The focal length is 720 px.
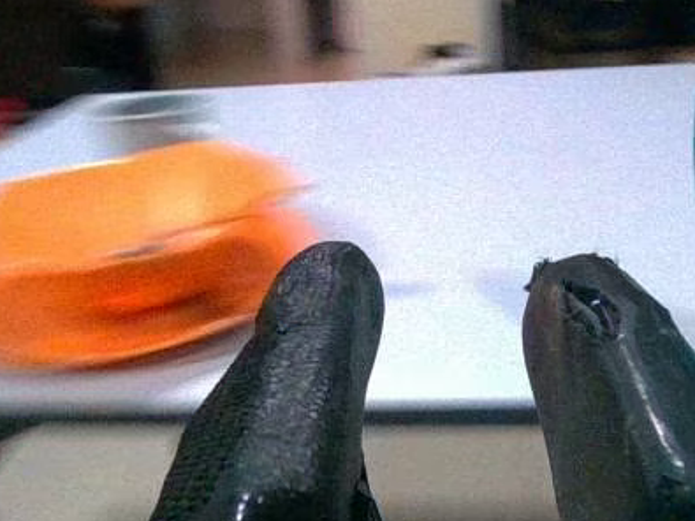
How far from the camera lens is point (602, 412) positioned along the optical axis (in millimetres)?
70

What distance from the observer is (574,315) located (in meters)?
0.079

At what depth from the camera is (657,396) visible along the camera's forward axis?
0.212 ft

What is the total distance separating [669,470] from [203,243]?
0.351 metres

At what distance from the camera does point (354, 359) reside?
0.245 ft

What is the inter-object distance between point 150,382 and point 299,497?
0.331 metres

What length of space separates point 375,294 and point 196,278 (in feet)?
1.055

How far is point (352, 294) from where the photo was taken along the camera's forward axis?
0.084 metres

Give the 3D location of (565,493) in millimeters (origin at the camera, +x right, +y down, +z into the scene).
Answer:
(25, 27, 82)

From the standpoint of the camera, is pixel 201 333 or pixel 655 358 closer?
pixel 655 358

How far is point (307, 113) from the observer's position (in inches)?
32.69

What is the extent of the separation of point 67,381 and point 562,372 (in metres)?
0.345

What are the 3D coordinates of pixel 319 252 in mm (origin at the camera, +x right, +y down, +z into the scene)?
(-3, -1, 91)

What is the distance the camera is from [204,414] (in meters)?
0.067

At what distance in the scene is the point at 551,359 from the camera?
87 millimetres

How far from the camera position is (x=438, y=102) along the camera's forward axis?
0.832 m

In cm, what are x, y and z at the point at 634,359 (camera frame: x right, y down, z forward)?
(2.8, 1.0, 6.8)

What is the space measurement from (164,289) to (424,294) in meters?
0.144

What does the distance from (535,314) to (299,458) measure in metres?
0.044
